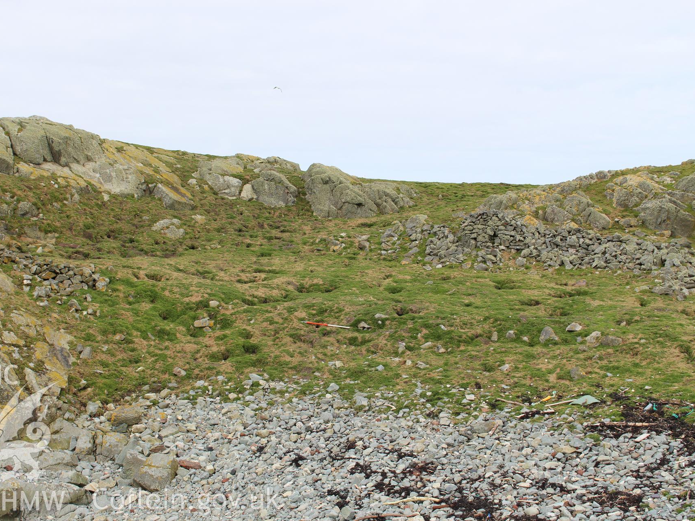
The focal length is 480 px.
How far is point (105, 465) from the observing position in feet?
54.8

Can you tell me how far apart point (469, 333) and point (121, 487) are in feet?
58.0

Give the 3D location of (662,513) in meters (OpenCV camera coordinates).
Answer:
(7.79, 6.27, 12.11)

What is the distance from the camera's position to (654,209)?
40868mm

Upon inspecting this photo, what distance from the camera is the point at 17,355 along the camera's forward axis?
64.2 feet

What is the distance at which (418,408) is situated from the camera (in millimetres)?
19393

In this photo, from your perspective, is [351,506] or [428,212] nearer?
[351,506]

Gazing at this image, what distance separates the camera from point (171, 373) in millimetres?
23068

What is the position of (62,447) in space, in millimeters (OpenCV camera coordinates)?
(-10244, 6717, 17067)

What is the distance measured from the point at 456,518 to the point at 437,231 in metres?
34.5

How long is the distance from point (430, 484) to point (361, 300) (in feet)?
55.6

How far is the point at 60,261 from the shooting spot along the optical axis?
2858cm

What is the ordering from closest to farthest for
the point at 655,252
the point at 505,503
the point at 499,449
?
1. the point at 505,503
2. the point at 499,449
3. the point at 655,252

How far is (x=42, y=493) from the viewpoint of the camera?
48.1 feet

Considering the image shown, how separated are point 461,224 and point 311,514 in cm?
3481

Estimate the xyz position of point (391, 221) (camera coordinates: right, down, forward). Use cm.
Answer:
(491, -432, 5355)

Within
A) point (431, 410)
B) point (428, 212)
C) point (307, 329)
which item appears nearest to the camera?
point (431, 410)

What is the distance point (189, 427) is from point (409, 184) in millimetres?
61914

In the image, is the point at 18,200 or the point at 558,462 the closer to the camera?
the point at 558,462

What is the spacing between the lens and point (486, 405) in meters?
19.1

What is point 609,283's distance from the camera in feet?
111

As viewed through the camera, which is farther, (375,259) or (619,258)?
(375,259)

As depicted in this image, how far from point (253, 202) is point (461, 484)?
50398 mm
